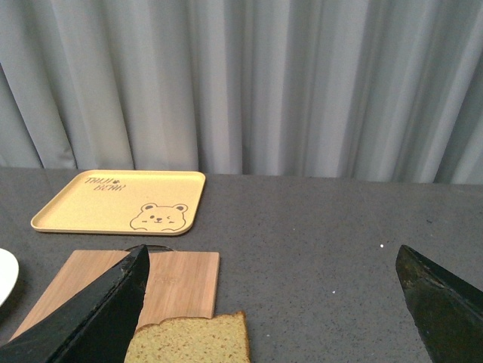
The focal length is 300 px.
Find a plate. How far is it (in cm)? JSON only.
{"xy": [111, 202], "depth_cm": 63.1}
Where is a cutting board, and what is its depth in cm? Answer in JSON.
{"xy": [183, 277], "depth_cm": 43.5}
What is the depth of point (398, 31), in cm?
58.0
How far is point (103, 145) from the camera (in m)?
0.700
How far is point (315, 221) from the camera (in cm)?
56.9
